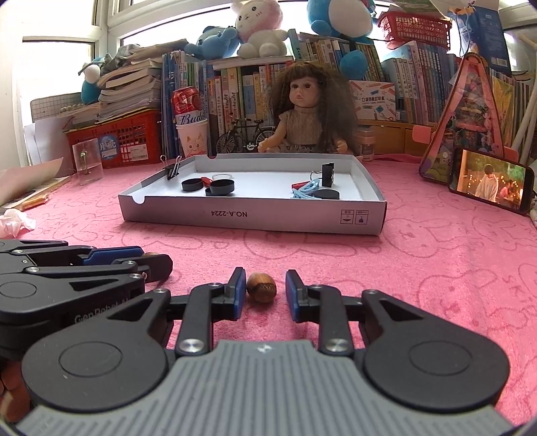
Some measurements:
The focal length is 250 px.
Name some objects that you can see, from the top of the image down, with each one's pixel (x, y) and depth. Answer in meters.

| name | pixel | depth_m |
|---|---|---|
| red plastic basket | [398, 28] | 0.451 |
| red soda can | [186, 100] | 0.506 |
| doll with brown hair | [313, 111] | 0.475 |
| white paper cup | [193, 137] | 0.544 |
| red plastic basket | [134, 139] | 0.605 |
| black toy bicycle | [232, 141] | 0.604 |
| clear drinking glass | [87, 155] | 0.471 |
| black binder clip | [173, 169] | 0.384 |
| black binder clip | [327, 172] | 0.355 |
| black round cap | [193, 184] | 0.361 |
| light blue cable | [304, 192] | 0.323 |
| black round cap | [326, 193] | 0.318 |
| white cardboard box tray | [261, 199] | 0.233 |
| brown wooden ball | [261, 287] | 0.146 |

